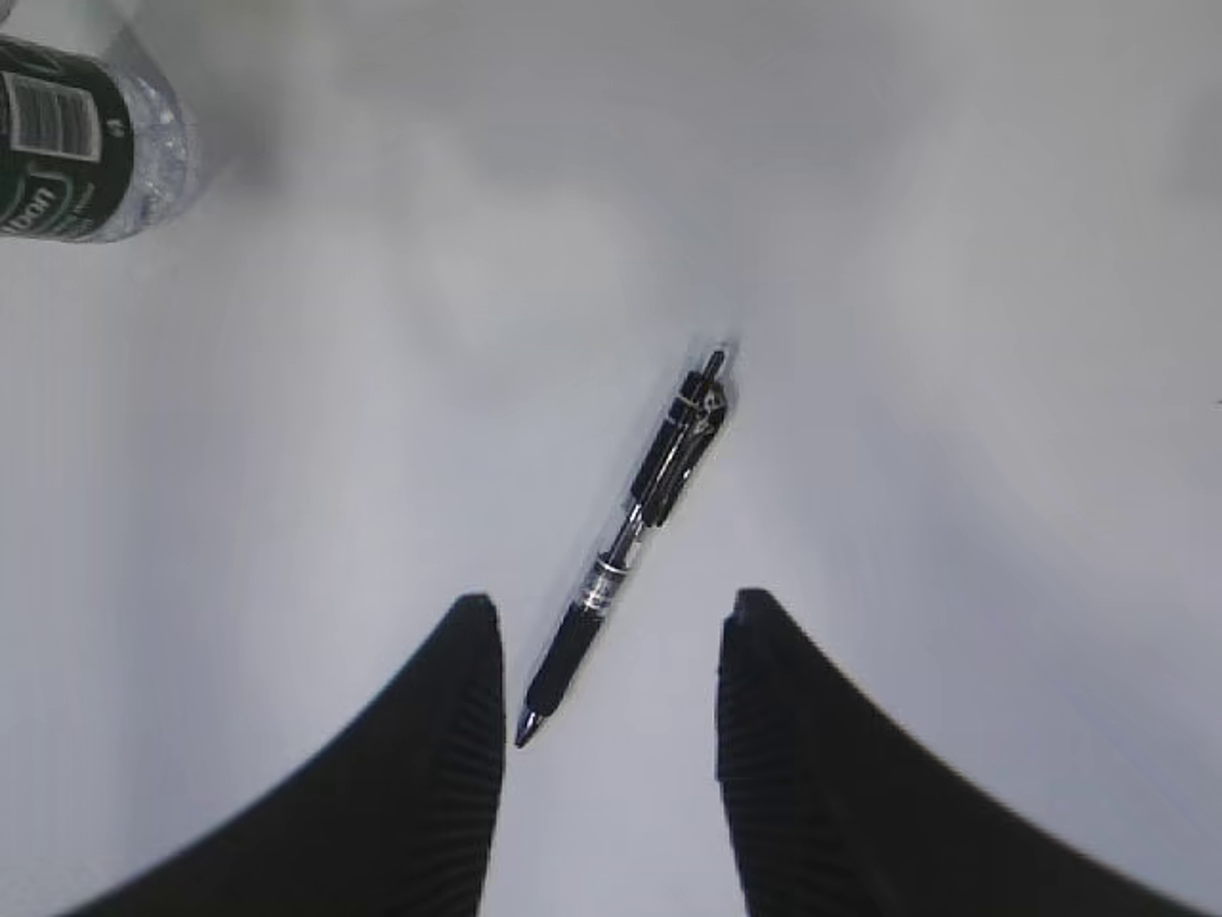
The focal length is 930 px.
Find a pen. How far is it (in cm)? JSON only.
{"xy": [642, 528], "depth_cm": 29.3}
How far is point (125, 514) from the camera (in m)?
0.355
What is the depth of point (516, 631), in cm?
31.6
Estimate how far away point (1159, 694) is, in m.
0.266
